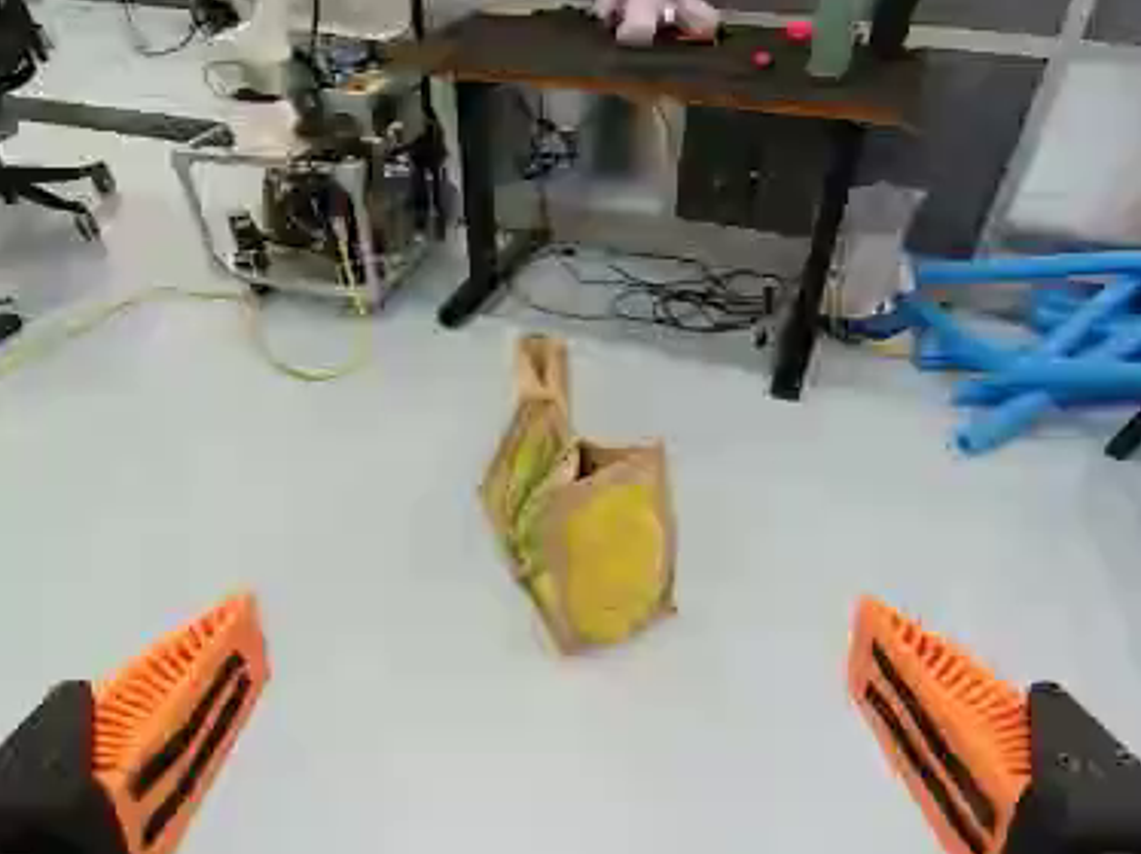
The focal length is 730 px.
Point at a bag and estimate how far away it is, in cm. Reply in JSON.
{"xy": [581, 510], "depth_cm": 105.9}
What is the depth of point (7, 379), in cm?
177.2
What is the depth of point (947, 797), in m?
0.137
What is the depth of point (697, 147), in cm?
200.1
